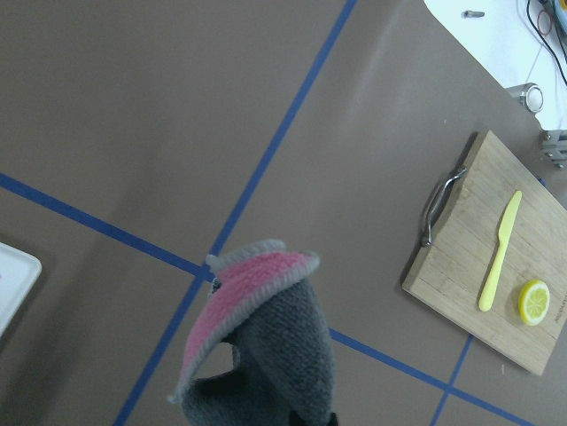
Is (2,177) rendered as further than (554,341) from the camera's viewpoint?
No

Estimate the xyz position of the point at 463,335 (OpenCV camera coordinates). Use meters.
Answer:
(0.251, 0.167, 0.576)

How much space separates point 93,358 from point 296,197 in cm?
24.7

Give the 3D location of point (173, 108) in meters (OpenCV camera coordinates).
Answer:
(-0.102, -0.098, 0.379)

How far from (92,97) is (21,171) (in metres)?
0.084

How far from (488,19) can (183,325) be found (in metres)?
0.681

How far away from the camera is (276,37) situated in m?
0.417

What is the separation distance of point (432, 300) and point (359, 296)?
10.5 centimetres

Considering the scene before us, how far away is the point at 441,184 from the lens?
0.531 metres

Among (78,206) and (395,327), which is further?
(395,327)

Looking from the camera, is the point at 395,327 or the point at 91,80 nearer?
the point at 91,80

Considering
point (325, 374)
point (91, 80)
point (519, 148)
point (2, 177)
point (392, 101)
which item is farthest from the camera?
point (519, 148)

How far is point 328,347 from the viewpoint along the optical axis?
18.8cm

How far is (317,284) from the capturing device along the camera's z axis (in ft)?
1.523

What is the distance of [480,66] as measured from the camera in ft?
1.781

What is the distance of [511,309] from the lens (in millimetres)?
593

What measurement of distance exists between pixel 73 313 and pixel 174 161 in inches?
6.28

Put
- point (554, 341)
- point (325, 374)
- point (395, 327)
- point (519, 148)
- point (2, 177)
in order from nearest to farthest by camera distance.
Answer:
point (325, 374)
point (2, 177)
point (395, 327)
point (519, 148)
point (554, 341)

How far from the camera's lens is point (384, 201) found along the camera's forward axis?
49.4 centimetres

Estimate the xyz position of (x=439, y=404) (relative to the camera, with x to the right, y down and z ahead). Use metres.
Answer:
(0.215, 0.260, 0.567)

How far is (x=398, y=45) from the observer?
48.2 centimetres

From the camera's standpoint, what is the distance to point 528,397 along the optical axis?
65.4 cm

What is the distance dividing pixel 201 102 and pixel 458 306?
413mm
